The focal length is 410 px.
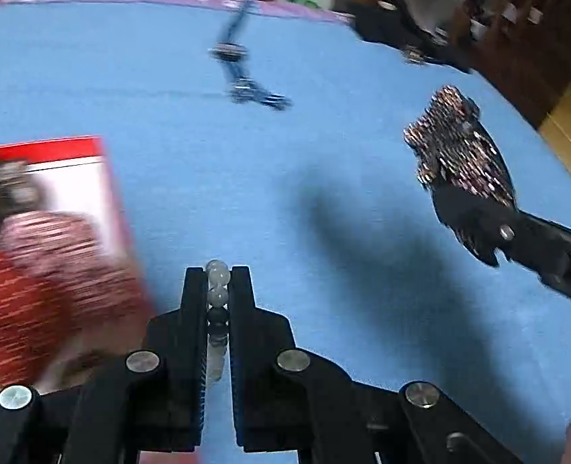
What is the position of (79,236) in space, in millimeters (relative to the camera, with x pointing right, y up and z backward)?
(-131, -6, -241)

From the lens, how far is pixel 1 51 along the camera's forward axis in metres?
0.405

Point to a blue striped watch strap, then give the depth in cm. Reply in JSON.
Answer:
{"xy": [235, 66], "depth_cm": 48.3}

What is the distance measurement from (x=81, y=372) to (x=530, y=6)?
3577mm

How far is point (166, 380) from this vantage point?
8.0 centimetres

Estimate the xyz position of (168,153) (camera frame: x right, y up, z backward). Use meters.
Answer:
(-0.107, 0.071, -0.362)

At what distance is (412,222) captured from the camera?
1.271 feet

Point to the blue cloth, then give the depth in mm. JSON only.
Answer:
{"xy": [289, 141], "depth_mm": 420}

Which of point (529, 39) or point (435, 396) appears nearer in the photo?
point (435, 396)

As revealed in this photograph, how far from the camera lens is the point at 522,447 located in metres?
0.256

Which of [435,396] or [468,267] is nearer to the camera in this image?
[435,396]

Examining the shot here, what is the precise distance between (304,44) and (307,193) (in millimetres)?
330

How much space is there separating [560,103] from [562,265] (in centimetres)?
230.0

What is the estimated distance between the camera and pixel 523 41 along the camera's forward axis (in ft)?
8.385

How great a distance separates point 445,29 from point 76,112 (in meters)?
3.448

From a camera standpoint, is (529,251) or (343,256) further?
(343,256)

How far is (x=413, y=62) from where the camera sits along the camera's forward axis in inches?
25.89

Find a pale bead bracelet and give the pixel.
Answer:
(217, 281)

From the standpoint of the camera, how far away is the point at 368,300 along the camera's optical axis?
31.6 centimetres

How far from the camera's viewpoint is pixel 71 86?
0.391 metres
